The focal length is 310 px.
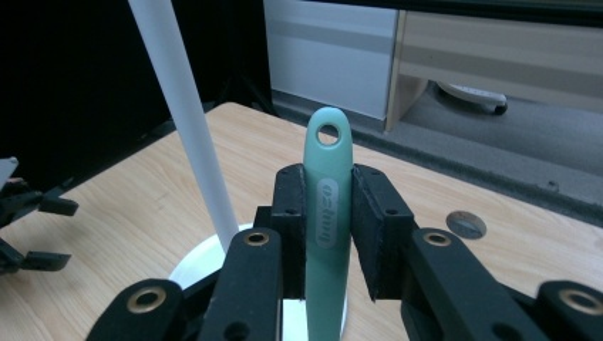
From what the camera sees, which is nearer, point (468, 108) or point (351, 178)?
point (351, 178)

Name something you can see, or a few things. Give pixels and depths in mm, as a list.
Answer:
- handle (327,213): 109 mm
- pole (192,134): 192 mm

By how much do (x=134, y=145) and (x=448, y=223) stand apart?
163.6cm

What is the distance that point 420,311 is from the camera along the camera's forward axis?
0.232 feet

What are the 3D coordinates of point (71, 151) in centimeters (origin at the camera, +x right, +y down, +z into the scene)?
(-101.9, -8.4, 136.4)

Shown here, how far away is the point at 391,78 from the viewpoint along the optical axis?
4.790ft

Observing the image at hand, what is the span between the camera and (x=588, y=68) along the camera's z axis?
1037mm

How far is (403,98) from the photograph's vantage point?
1639 mm

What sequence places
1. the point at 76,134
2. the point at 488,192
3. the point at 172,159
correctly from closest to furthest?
the point at 488,192, the point at 172,159, the point at 76,134

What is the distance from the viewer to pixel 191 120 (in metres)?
0.186

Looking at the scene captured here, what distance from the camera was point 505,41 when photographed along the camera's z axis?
1.131 m

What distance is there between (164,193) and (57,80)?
44.11 inches

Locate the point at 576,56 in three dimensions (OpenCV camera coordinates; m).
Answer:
(0.928, -0.385, 1.035)

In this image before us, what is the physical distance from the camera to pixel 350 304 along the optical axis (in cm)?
33.8

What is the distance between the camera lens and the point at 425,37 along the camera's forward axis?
128.3 cm

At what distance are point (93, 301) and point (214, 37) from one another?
5.236 ft

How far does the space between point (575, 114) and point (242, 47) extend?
180.4cm

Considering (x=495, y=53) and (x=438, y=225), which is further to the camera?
(x=495, y=53)
